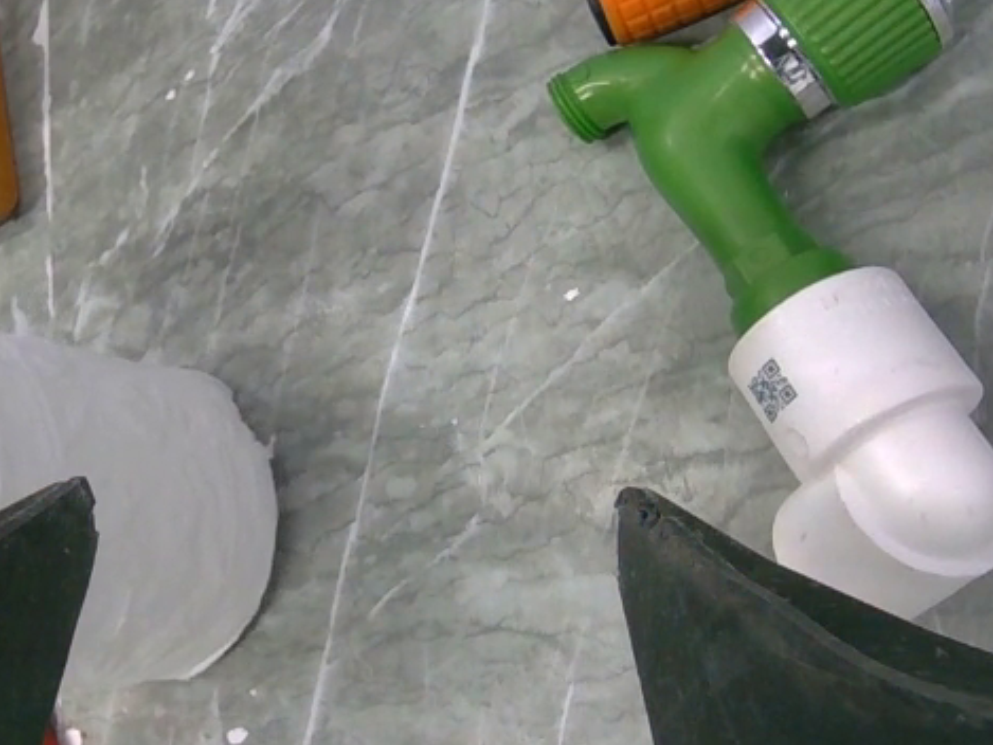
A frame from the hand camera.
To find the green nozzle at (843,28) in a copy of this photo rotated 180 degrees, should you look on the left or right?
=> left
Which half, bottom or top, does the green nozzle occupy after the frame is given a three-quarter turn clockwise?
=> top
